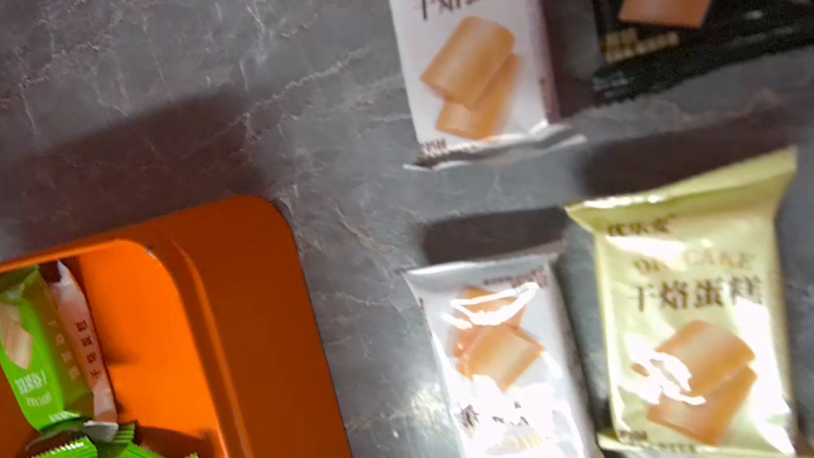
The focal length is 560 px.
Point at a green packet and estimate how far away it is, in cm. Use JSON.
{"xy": [18, 310], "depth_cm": 26.2}
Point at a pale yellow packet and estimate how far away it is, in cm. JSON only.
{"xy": [686, 238], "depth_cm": 14.6}
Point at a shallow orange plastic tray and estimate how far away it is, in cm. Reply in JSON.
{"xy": [193, 282], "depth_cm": 18.1}
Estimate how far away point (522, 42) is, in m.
0.152
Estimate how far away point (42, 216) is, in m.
0.294
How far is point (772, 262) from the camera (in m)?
0.139
